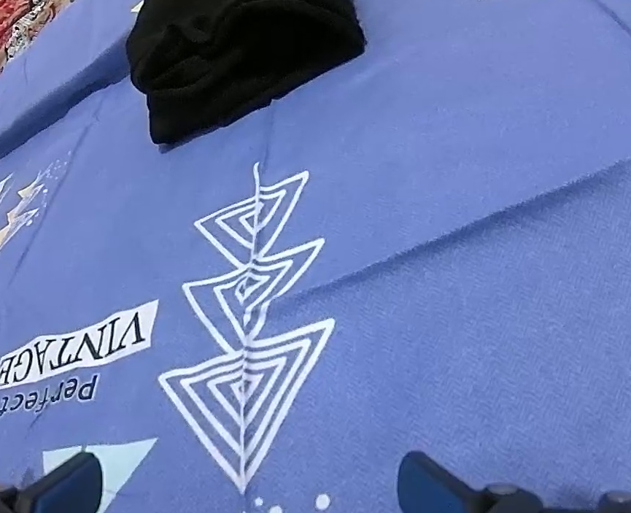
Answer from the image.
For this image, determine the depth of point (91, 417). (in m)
The range from the camera to point (91, 417) is 0.276 m.

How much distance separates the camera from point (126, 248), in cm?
The z-distance from the camera to point (126, 248) is 37.7 cm.

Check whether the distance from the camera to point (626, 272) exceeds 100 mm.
Yep.

